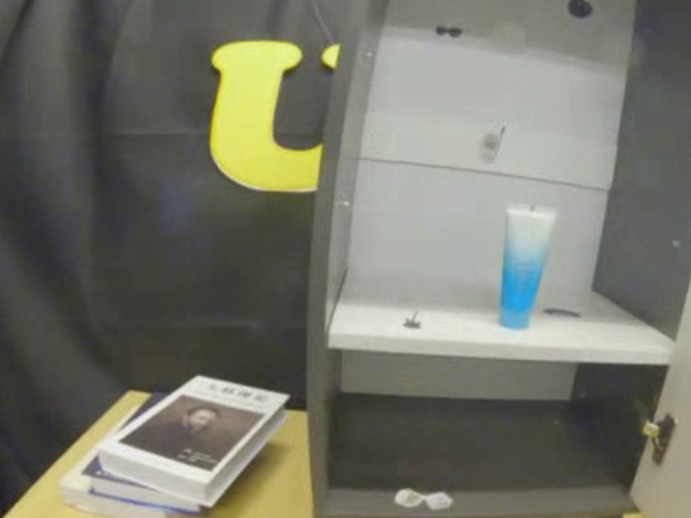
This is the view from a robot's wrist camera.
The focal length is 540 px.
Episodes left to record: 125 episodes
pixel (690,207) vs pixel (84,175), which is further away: For pixel (690,207) versus pixel (84,175), the deeper object is pixel (84,175).
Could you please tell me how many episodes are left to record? 125 episodes
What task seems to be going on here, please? Possibly placing or picking items at a cabinet
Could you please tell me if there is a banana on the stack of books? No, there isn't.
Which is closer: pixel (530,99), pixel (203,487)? When pixel (530,99) and pixel (203,487) are compared by distance to the camera, the closer is pixel (203,487).
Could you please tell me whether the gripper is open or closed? The gripper can't be seen in this photo, so I can't tell.
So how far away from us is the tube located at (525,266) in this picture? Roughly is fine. Measured from the camera, the tube located at (525,266) is 506mm away.
